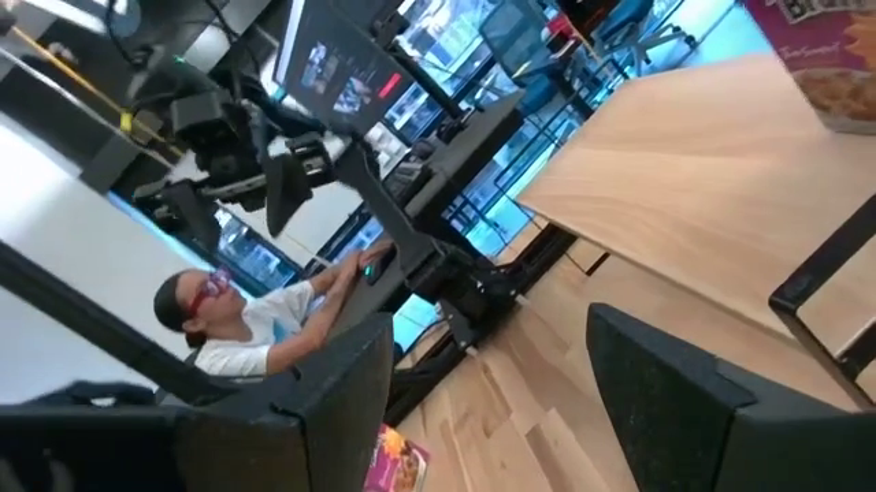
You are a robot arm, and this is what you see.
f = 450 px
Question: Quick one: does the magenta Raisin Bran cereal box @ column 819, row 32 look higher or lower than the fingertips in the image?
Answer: higher

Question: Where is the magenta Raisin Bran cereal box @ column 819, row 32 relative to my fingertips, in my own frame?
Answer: right by 150mm; up by 76mm; forward by 115mm

